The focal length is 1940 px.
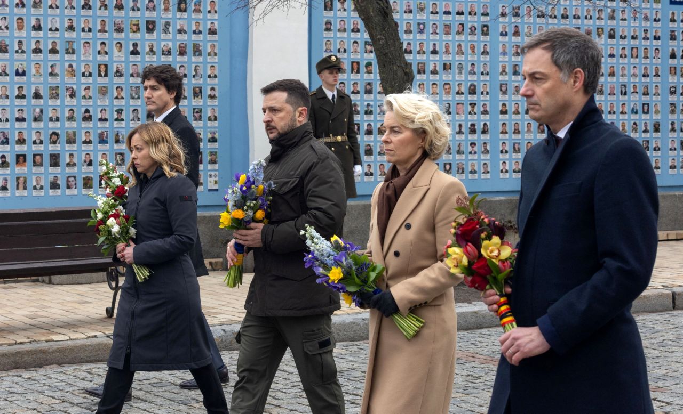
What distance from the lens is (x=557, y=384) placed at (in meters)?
5.75

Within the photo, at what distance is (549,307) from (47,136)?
54.1 feet

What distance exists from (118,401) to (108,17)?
12.4 m

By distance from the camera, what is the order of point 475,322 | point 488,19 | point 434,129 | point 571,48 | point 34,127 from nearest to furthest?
1. point 571,48
2. point 434,129
3. point 475,322
4. point 34,127
5. point 488,19

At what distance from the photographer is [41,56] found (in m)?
21.6

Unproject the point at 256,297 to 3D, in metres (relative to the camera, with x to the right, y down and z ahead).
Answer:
(-0.42, 0.45, 9.60)

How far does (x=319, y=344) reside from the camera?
942cm

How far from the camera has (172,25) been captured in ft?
74.7

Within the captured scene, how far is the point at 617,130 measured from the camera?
5.76m

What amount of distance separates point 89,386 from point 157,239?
282cm

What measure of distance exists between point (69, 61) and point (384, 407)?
47.4 feet

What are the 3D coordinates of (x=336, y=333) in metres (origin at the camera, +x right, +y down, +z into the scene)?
(-0.04, 1.08, 16.56)

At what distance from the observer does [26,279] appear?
22.2 metres

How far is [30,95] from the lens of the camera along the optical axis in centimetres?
2155

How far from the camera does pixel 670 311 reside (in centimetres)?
1959

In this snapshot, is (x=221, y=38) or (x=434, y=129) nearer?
(x=434, y=129)

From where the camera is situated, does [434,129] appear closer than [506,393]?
No

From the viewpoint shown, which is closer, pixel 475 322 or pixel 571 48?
pixel 571 48

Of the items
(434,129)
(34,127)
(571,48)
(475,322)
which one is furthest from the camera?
(34,127)

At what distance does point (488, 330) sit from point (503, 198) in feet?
29.9

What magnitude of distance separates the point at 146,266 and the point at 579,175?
5194 millimetres

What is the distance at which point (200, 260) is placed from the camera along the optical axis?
13031mm

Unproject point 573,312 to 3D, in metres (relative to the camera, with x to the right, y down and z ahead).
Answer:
(0.66, 0.30, 5.51)
